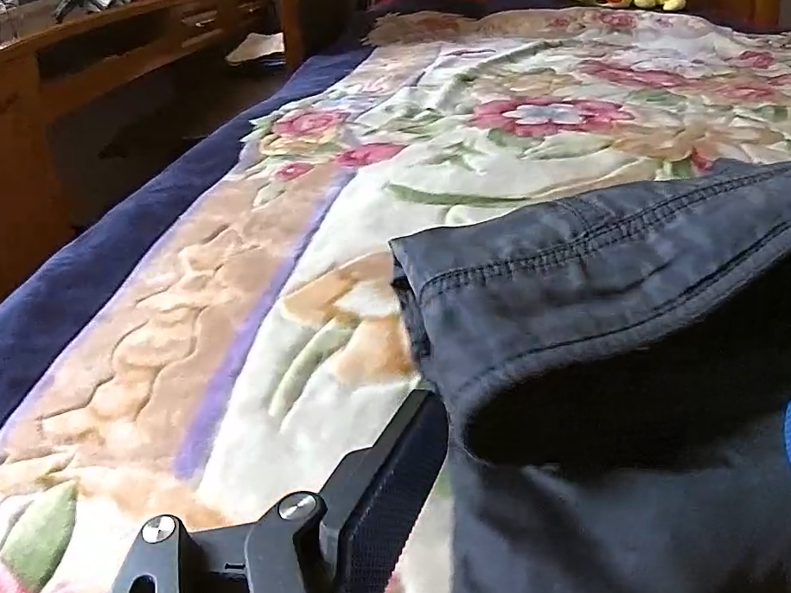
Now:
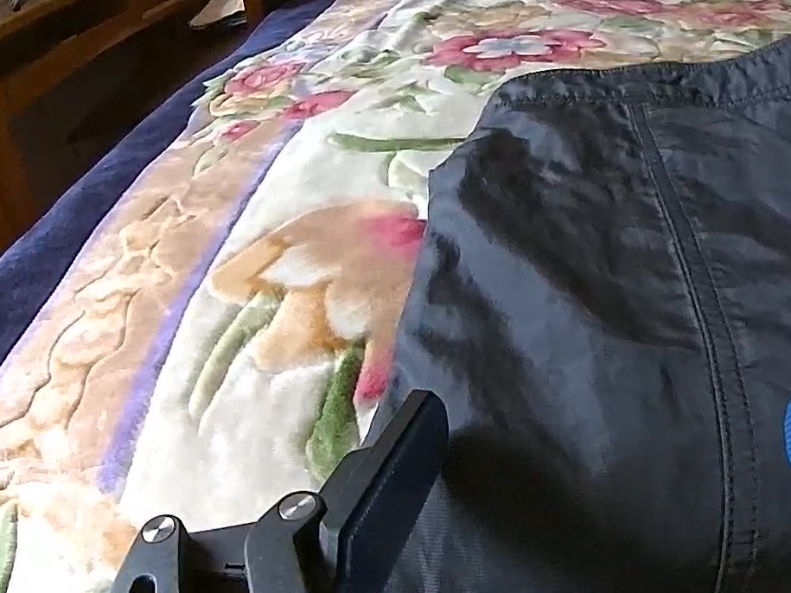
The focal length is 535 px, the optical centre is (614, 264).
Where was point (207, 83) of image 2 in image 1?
[254, 121]
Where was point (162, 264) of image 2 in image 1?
[230, 286]
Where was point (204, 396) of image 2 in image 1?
[285, 402]
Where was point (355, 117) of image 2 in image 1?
[408, 170]
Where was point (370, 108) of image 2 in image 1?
[421, 163]
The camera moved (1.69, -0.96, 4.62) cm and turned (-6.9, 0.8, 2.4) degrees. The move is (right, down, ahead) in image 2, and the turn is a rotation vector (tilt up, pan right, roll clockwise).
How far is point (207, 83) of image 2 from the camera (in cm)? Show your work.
In image 1: (254, 121)
Lens distortion: too large to triangulate
Depth by eye ≈ 50.9 cm
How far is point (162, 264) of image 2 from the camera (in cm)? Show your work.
In image 1: (230, 286)
Lens distortion: too large to triangulate
Depth by eye ≈ 23.9 cm
